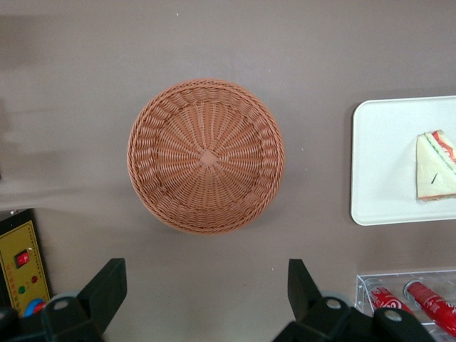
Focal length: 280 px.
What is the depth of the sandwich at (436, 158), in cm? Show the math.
True size ~ 14.4 cm
Opposite edges: (436, 130), (436, 199)
Apparent size = 199 - 130 = 69 px
Distance from the camera = focal length * true size / apparent size = 280 * 14.4 / 69 = 58.4 cm
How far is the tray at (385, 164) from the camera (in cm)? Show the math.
True size ~ 26.4 cm
Opposite edges: (403, 99), (403, 221)
Apparent size = 221 - 99 = 122 px
Distance from the camera = focal length * true size / apparent size = 280 * 26.4 / 122 = 60.6 cm
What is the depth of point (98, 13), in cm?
51.5
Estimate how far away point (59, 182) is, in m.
0.569
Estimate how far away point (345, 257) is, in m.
0.622
